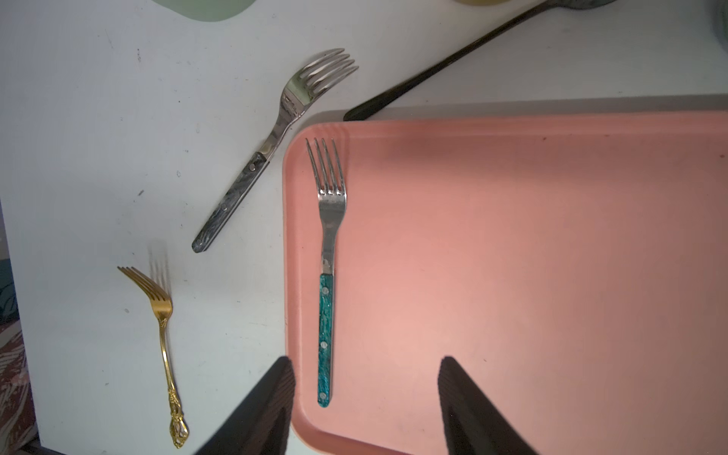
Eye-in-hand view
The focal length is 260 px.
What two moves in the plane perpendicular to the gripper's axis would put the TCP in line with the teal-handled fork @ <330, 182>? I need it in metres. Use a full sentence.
The in-plane displacement from the gripper axis to the teal-handled fork @ <330, 182> amounts to 0.030 m to the left and 0.024 m up.
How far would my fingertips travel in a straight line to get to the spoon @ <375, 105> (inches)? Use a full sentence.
The separation between the fingertips and the spoon @ <375, 105> measures 6.6 in.
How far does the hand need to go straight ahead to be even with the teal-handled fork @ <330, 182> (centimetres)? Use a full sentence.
Ignoring sideways offset, the teal-handled fork @ <330, 182> is ahead of the fingertips along the gripper's pointing direction by 13.7 cm.
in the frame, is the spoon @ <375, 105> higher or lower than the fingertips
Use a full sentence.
In the frame, the spoon @ <375, 105> appears higher than the fingertips.
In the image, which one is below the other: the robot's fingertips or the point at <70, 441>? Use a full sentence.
In the image, the point at <70, 441> is below the robot's fingertips.
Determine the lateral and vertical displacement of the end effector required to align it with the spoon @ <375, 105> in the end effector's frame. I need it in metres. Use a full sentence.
The alignment correction needed for the spoon @ <375, 105> in the tool frame is 0.006 m to the right and 0.077 m up.
